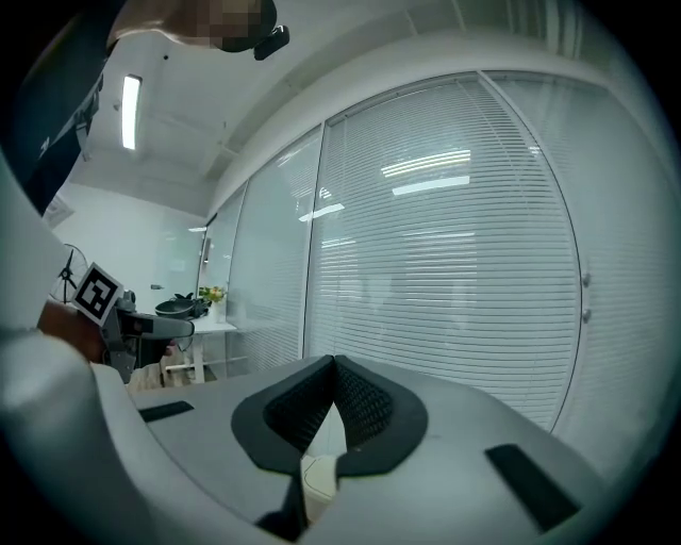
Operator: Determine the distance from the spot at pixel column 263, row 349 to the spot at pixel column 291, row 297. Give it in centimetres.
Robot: 37.5 centimetres.
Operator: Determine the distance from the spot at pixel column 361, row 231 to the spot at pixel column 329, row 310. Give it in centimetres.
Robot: 32.6 centimetres.
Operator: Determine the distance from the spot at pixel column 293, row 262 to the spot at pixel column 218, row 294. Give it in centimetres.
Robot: 62.4 centimetres.
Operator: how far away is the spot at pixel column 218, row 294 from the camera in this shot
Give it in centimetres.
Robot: 90.9 centimetres.
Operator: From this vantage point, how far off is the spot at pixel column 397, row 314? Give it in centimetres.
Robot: 47.9 centimetres.
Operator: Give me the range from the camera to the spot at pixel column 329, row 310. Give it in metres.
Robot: 0.618 metres.
